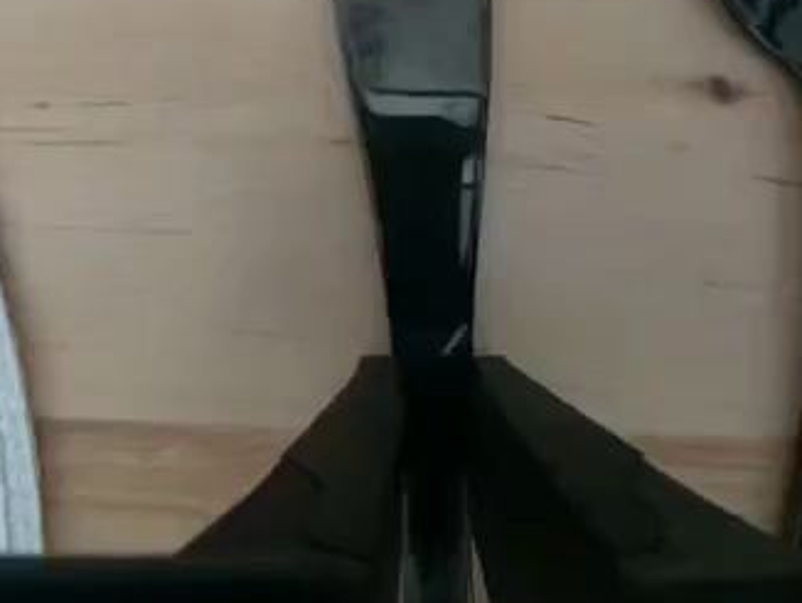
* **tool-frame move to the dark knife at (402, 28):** Left by 0.004 metres, up by 0.047 metres and forward by 0.009 metres.
